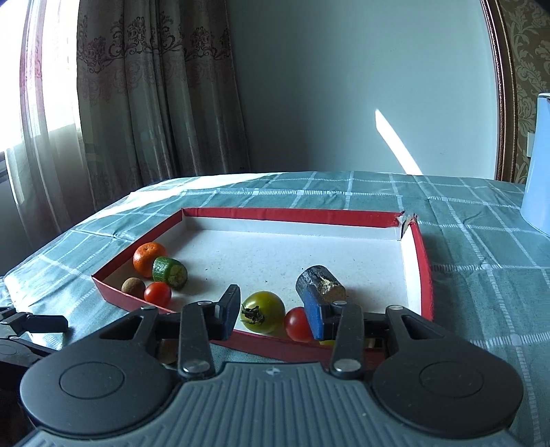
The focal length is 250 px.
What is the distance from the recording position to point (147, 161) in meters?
0.902

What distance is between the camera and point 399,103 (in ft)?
2.805

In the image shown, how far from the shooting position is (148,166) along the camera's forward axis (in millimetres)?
910

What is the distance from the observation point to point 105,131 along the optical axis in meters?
0.802

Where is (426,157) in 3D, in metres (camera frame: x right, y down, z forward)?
(0.625, -0.289, 0.883)

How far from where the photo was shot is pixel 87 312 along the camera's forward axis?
8.97 inches

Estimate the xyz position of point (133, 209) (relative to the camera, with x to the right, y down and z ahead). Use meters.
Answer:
(-0.320, -0.045, 0.534)

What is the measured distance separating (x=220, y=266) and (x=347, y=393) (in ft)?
0.823

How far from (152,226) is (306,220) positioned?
0.916ft

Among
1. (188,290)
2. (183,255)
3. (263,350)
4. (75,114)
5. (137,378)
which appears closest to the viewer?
(137,378)

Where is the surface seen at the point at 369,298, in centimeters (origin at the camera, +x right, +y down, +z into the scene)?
(8.8, 6.2, 21.4)

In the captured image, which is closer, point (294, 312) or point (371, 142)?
point (294, 312)

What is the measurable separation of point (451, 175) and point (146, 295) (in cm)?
108.5

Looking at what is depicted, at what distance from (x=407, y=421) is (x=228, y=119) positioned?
4.634 feet

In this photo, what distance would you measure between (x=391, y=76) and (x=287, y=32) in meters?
0.537

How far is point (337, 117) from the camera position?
1037 millimetres

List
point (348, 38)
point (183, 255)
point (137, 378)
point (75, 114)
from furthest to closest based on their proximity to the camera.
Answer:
1. point (348, 38)
2. point (75, 114)
3. point (183, 255)
4. point (137, 378)

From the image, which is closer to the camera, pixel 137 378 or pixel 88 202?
pixel 137 378

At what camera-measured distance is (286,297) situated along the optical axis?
232 millimetres

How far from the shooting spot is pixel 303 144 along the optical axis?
1187 mm

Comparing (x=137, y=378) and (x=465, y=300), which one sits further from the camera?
(x=465, y=300)

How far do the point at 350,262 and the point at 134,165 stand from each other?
3.062 feet

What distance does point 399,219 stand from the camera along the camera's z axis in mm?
280
